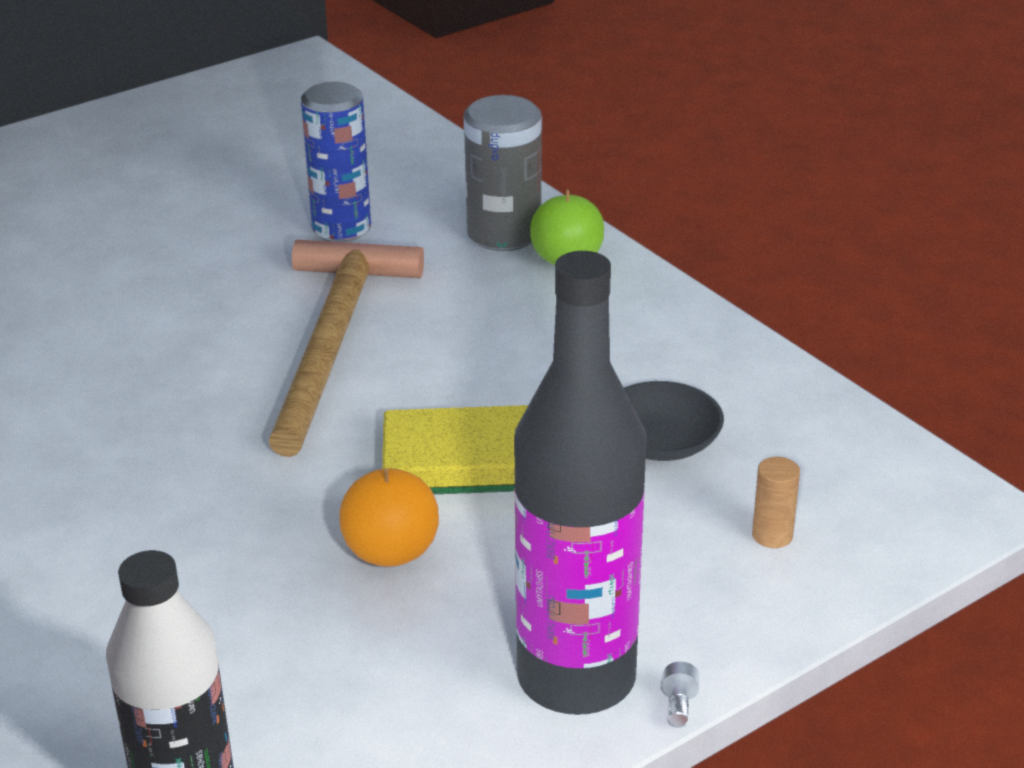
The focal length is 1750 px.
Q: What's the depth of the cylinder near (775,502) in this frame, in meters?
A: 1.18
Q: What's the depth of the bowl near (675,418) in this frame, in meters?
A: 1.32
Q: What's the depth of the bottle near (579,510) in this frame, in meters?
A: 0.98
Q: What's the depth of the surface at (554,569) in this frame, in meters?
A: 1.01
